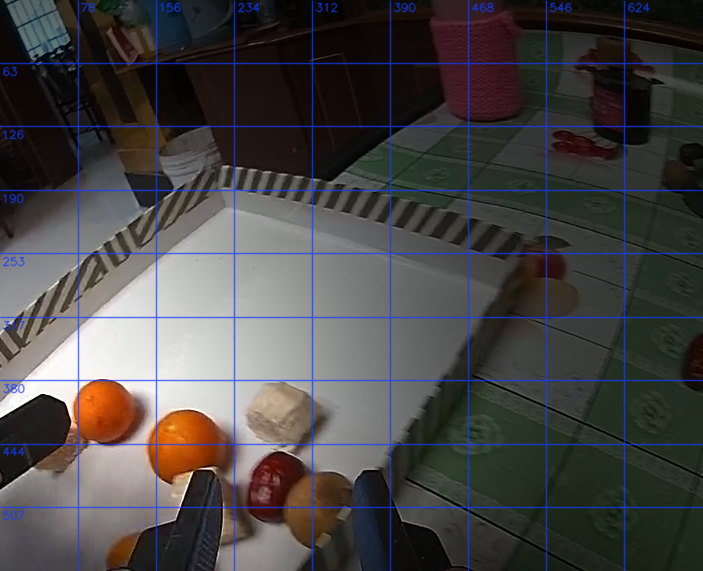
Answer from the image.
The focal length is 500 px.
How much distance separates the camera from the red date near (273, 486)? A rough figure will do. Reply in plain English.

The red date near (273, 486) sits about 17 centimeters away.

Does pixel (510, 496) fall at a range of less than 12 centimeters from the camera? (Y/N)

N

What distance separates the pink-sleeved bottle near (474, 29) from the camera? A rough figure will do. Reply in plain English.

Roughly 39 centimeters.

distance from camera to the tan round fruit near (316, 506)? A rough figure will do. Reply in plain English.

That's 15 centimeters.

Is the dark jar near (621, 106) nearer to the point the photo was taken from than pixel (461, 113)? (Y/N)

Y

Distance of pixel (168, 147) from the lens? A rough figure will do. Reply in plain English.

Pixel (168, 147) sits about 191 centimeters away.

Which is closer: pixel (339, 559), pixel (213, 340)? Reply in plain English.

I'd say pixel (339, 559).

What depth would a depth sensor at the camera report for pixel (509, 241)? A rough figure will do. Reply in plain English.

Approximately 24 centimeters.

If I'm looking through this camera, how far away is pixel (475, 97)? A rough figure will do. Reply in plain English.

It's about 44 centimeters away.

